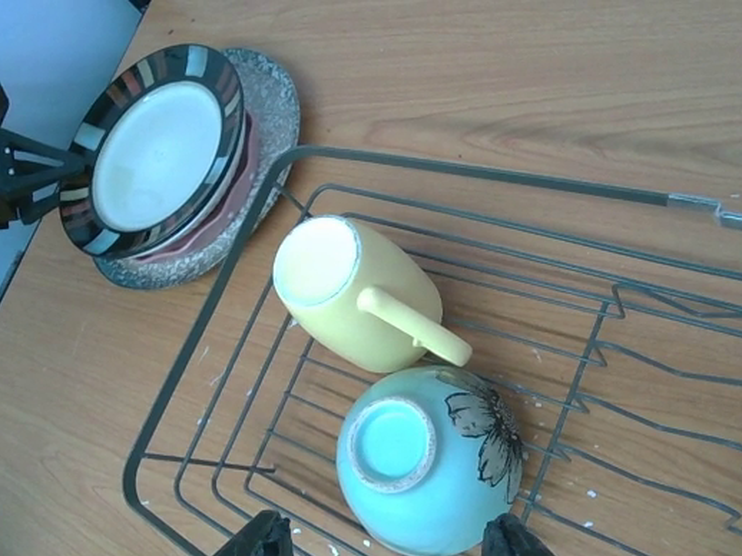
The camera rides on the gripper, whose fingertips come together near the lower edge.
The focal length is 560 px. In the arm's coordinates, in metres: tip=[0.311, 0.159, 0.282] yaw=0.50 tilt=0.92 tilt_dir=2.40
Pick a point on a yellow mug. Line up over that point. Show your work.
Yellow mug: at (344, 280)
Going straight down, the gripper lands at: (575, 551)
Gap right in the image ≈ -0.087 m
Gap up in the image ≈ 0.137 m
Image right, in the arm's axes = (cos(yaw), sin(yaw)) = (cos(0.50), sin(0.50)) = (0.878, 0.479)
Image up, in the arm's axes = (-sin(yaw), cos(yaw)) = (-0.479, 0.878)
Move = gap right * image right + gap up * image up = -0.087 * (0.878, 0.479) + 0.137 * (-0.479, 0.878) = (-0.142, 0.079) m
New position = tip + move = (0.311, 0.159) + (-0.142, 0.079) = (0.169, 0.238) m
Length of the move = sqrt((-0.142)^2 + 0.079^2) = 0.162 m
Already lined up (within 0.02 m)? 0.162 >= 0.02, so no
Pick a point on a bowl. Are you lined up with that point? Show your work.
Bowl: at (430, 450)
Going straight down, the gripper lands at: (575, 551)
Gap right in the image ≈ -0.058 m
Gap up in the image ≈ 0.050 m
Image right, in the arm's axes = (cos(yaw), sin(yaw)) = (cos(0.50), sin(0.50)) = (0.878, 0.479)
Image up, in the arm's axes = (-sin(yaw), cos(yaw)) = (-0.479, 0.878)
Move = gap right * image right + gap up * image up = -0.058 * (0.878, 0.479) + 0.050 * (-0.479, 0.878) = (-0.075, 0.016) m
New position = tip + move = (0.311, 0.159) + (-0.075, 0.016) = (0.236, 0.175) m
Length of the move = sqrt((-0.075)^2 + 0.016^2) = 0.077 m
Lined up (within 0.02 m)? 0.077 >= 0.02, so no
